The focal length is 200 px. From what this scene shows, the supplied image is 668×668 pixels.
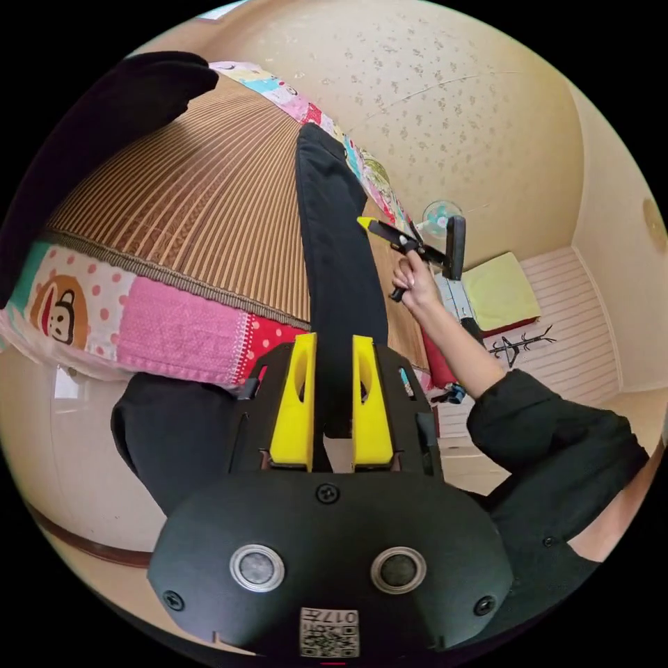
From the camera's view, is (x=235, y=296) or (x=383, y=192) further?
(x=383, y=192)

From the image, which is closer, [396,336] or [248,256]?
[248,256]

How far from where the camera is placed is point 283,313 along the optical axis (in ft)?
0.87

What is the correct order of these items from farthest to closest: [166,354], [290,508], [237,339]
[237,339], [166,354], [290,508]

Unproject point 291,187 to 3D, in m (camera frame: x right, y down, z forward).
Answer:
(-0.106, -0.360, 0.367)

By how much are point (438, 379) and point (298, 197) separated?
0.83m

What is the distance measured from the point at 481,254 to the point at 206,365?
349.8 centimetres

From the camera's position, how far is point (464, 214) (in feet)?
5.80

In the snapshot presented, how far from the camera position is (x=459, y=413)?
2.83 metres

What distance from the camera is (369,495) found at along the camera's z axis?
46mm

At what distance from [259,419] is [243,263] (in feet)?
0.77

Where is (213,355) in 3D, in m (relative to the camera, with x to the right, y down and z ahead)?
(-0.139, 0.015, 0.196)

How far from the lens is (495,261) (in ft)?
7.56

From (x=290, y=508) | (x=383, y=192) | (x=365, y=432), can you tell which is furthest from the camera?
(x=383, y=192)

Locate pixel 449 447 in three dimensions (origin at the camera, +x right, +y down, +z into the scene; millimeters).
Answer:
(1872, 1740, 2662)

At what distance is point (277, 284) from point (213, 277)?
0.311ft

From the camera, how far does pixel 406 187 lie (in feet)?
5.14

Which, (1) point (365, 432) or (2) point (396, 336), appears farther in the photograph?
(2) point (396, 336)

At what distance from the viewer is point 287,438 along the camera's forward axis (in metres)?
0.07

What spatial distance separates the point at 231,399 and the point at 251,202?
0.32 meters

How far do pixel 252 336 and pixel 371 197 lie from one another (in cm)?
115.8

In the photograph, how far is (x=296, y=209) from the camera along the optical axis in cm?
36.0

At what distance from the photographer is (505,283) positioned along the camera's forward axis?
86.77 inches
